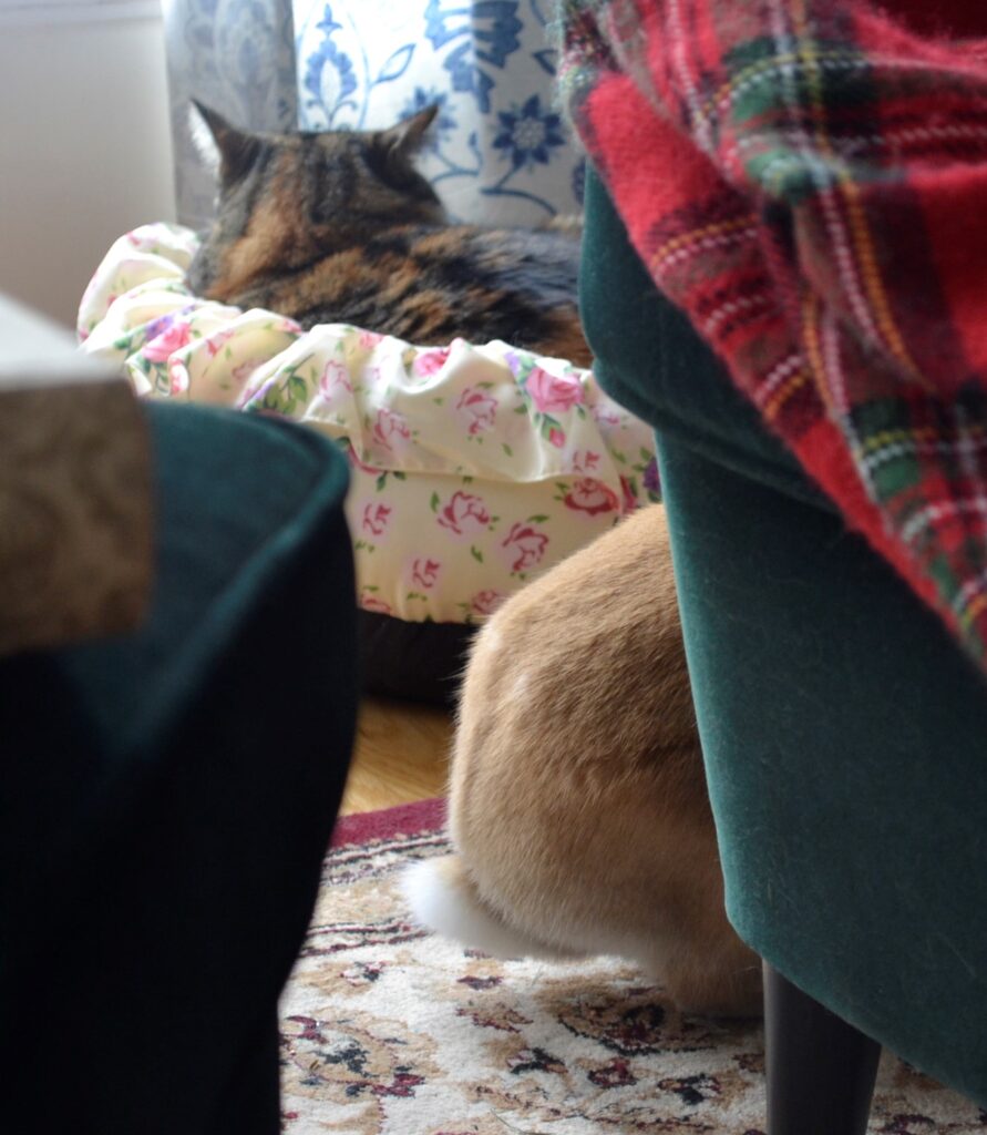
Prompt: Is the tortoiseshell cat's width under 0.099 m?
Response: No.

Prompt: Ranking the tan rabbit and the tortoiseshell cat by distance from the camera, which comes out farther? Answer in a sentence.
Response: Seen from the camera, of the tan rabbit and the tortoiseshell cat the further one is the tortoiseshell cat.

